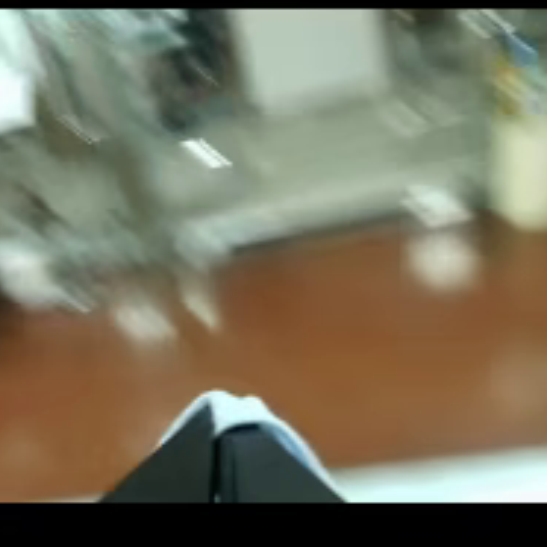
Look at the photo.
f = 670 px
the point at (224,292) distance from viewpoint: 1.100 meters
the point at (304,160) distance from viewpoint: 1.309 meters
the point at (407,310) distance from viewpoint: 0.966 meters
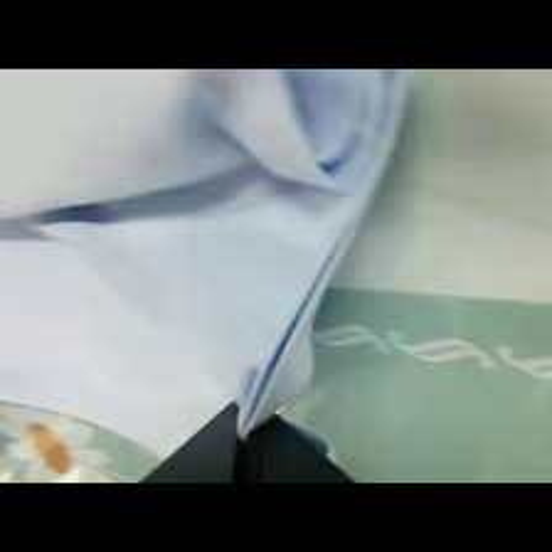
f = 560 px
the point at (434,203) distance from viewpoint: 0.180 meters
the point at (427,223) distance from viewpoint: 0.185 meters
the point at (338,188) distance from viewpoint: 0.198 meters
